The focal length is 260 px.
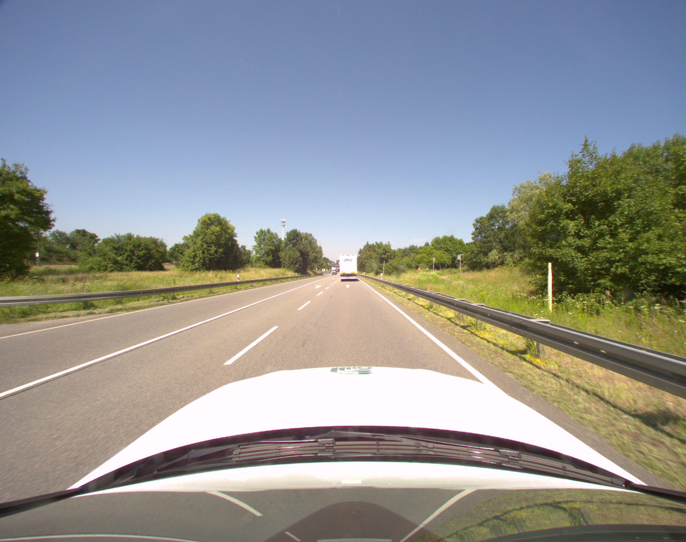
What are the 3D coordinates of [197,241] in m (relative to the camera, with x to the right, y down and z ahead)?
(-23.86, -4.34, 40.85)

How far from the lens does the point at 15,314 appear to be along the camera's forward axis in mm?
8269

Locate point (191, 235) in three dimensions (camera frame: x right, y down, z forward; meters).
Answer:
(-26.05, -5.66, 42.73)

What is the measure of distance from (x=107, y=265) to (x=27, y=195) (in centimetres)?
4446

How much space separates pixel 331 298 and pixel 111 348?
985 centimetres

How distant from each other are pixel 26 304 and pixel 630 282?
19.6 m

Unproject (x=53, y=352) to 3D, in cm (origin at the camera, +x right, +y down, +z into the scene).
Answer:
(-562, 157, 491)

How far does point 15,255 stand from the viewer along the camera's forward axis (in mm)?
18873

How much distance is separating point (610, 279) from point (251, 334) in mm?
11572

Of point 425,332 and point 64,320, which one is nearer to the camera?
point 425,332

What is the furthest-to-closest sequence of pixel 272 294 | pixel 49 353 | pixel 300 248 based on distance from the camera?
pixel 300 248
pixel 272 294
pixel 49 353

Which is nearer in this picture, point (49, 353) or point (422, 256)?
point (49, 353)

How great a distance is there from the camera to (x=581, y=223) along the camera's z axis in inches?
350

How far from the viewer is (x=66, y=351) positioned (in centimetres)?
501

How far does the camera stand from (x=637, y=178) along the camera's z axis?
26.4 feet

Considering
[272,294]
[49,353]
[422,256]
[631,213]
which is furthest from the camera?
[422,256]

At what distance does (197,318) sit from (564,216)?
13.4 m

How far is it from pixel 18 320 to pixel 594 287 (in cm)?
1887

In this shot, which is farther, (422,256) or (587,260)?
(422,256)

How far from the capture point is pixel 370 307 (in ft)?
34.3

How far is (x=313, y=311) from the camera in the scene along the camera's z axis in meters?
9.69

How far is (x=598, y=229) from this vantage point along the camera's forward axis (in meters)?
8.46

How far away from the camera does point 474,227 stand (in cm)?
4580
